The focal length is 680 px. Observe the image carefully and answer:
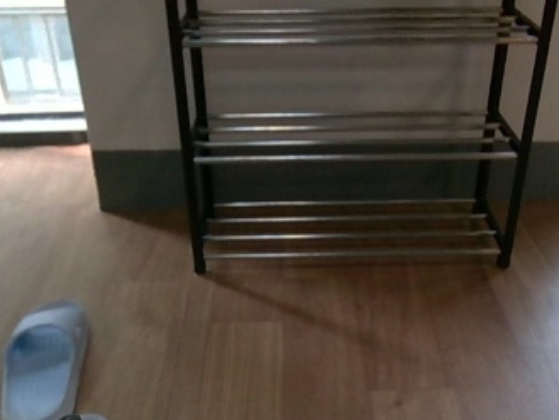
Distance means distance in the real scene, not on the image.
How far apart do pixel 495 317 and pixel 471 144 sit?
39.4cm

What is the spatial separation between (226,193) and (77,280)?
0.335 m

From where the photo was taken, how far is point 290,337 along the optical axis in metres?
0.918

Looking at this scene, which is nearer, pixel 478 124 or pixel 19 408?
pixel 19 408

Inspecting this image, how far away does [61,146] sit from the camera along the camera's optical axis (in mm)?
1551

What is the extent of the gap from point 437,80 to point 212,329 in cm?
59.0

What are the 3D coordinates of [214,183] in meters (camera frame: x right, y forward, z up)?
(-0.119, 1.265, 0.046)

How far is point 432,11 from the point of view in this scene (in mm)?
1103

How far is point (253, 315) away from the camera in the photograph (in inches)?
37.97

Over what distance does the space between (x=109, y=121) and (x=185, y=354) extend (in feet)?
1.617

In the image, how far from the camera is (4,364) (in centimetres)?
87.5

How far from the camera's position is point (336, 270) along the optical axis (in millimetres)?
1068

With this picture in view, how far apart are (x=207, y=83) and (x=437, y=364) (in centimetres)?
62.3

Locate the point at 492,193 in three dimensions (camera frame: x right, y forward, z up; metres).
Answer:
(0.402, 1.270, 0.030)

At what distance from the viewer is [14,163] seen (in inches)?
57.70

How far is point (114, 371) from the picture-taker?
33.94 inches

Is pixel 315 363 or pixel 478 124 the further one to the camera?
pixel 478 124

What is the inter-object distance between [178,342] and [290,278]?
0.220 meters

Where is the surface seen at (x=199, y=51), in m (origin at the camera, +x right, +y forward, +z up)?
(-0.131, 1.154, 0.258)

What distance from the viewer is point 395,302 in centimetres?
98.9
